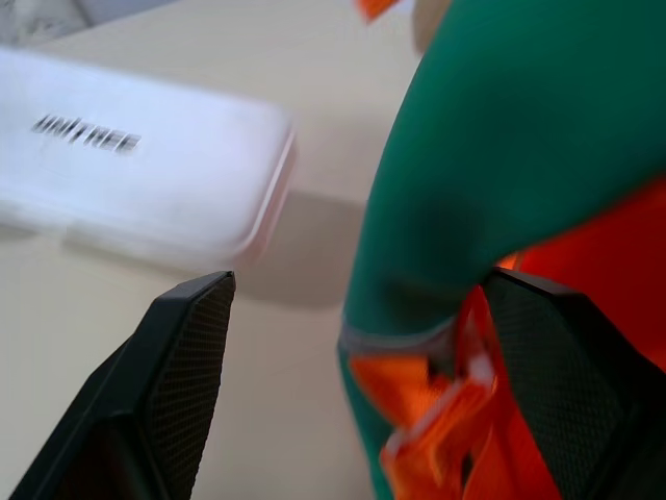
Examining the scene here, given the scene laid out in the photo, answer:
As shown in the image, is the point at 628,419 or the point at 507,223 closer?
the point at 628,419

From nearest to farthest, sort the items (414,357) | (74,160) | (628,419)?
(628,419)
(414,357)
(74,160)

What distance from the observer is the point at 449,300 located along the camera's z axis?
0.10m

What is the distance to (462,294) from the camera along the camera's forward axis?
100 millimetres

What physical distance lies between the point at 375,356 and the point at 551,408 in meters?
0.05

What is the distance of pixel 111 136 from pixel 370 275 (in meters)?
0.16

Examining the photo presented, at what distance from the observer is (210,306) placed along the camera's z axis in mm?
83

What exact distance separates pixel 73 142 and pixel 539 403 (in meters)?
0.21

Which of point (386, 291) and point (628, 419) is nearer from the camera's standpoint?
point (628, 419)

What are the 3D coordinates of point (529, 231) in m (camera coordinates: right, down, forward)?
(0.039, -0.003, 0.078)

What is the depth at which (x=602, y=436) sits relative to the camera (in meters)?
0.06

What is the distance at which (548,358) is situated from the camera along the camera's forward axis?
7.3 cm

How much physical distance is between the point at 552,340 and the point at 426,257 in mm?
28

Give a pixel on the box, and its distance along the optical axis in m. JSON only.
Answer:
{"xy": [136, 156], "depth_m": 0.190}

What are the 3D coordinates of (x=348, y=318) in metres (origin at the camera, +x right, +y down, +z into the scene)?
(0.006, 0.019, 0.116)

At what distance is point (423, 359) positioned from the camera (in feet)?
0.37

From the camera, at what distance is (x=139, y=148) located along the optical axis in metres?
0.19

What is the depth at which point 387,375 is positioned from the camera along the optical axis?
115mm
